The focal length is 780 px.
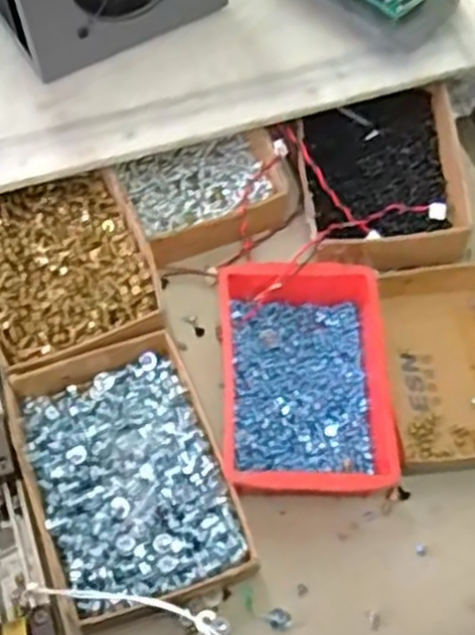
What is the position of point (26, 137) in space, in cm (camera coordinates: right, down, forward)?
(-19.4, -16.3, 73.0)

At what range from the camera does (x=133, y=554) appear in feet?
1.861

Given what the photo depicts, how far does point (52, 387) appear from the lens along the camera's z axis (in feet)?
2.154

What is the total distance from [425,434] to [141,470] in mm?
242

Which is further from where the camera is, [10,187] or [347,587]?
[10,187]

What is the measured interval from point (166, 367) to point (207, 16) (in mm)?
366

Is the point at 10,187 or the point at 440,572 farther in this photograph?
the point at 10,187

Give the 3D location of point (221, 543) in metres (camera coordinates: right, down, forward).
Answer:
(-0.012, 0.171, 0.573)

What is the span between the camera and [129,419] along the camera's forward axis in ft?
2.111

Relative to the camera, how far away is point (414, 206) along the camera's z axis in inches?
29.67

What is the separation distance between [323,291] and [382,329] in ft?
0.205

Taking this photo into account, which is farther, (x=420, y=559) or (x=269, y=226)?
(x=269, y=226)

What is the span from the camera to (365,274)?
68.6cm

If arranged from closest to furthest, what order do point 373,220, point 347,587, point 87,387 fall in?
point 347,587, point 87,387, point 373,220

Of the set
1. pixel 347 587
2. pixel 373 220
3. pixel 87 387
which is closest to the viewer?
pixel 347 587

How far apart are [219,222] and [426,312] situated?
0.206 meters

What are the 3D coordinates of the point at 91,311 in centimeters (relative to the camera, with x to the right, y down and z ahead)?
(-12.6, -0.5, 67.6)

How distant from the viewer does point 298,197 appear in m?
0.772

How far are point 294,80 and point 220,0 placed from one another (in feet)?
0.386

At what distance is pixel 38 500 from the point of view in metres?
0.582

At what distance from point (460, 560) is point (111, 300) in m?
0.364

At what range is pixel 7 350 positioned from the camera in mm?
654

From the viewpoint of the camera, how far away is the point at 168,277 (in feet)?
2.421
